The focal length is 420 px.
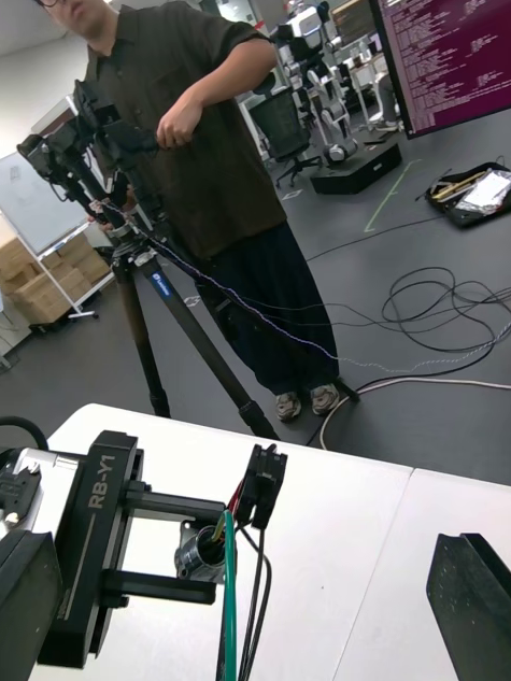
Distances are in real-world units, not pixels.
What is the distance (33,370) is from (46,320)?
0.707 meters

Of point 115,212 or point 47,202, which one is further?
point 47,202

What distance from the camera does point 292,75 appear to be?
3.875 m

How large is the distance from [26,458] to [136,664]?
1.506 ft

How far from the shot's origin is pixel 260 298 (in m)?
1.393

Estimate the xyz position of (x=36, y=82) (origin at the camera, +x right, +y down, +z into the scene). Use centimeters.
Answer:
(-258.1, -304.2, 488.3)

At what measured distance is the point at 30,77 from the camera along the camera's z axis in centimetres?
484.2

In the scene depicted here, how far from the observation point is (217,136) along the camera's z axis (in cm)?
111.1

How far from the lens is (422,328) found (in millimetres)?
1893

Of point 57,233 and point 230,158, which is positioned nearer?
point 230,158

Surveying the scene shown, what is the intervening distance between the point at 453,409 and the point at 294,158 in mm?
3612

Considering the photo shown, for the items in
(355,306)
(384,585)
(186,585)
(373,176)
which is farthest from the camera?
(373,176)

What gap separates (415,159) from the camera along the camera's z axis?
3.595 m

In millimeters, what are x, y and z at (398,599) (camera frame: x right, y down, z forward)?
(141, 256, 415)

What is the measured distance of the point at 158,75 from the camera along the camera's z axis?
1049mm

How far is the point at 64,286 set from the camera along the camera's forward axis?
14.798ft

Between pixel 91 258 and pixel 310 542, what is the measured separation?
477.4 centimetres

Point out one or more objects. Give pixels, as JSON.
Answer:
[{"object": "plug", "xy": [263, 485]}]
